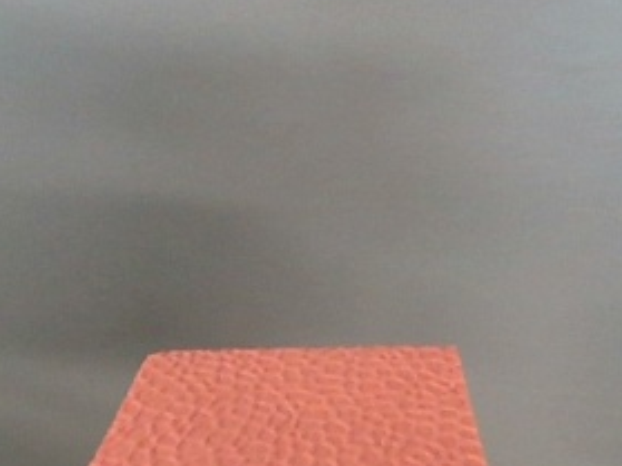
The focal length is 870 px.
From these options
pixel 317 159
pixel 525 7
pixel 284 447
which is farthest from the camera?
pixel 317 159

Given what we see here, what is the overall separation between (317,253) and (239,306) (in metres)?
0.041

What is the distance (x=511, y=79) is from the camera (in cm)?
32.9

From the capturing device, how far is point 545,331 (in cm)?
34.6

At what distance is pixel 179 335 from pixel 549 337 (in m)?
0.156

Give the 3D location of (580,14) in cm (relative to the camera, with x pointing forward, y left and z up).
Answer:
(32.0, -10.1, 8.2)

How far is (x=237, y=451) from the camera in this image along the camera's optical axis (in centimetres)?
13.3

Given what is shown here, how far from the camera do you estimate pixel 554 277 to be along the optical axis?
34.1 cm

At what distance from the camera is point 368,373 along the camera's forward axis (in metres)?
0.158

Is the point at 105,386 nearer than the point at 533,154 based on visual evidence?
No

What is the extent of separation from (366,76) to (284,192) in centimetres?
5.7

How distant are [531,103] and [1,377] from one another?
260 millimetres

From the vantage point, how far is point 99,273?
37.5 centimetres

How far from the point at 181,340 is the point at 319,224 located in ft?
0.262

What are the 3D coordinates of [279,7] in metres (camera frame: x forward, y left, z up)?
(0.340, 0.012, 0.088)

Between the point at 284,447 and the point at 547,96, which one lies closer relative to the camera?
the point at 284,447

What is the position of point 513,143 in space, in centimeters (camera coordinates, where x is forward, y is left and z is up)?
(33.4, -7.9, 3.5)

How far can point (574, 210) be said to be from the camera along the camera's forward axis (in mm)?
335

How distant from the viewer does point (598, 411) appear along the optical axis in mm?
349

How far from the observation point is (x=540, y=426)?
35.4 cm

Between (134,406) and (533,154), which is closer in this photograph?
(134,406)

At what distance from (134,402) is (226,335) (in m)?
0.219

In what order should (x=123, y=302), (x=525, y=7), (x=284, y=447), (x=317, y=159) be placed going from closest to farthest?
1. (x=284, y=447)
2. (x=525, y=7)
3. (x=317, y=159)
4. (x=123, y=302)
